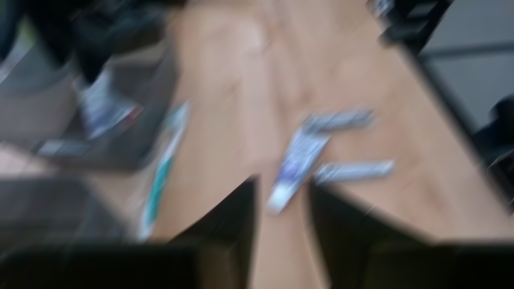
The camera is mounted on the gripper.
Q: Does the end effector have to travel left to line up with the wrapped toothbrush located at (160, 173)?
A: Yes.
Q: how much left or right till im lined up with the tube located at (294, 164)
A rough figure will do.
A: 25 millimetres right.
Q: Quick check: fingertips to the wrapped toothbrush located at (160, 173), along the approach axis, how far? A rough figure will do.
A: 150 millimetres.
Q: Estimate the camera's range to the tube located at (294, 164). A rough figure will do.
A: 262 millimetres.
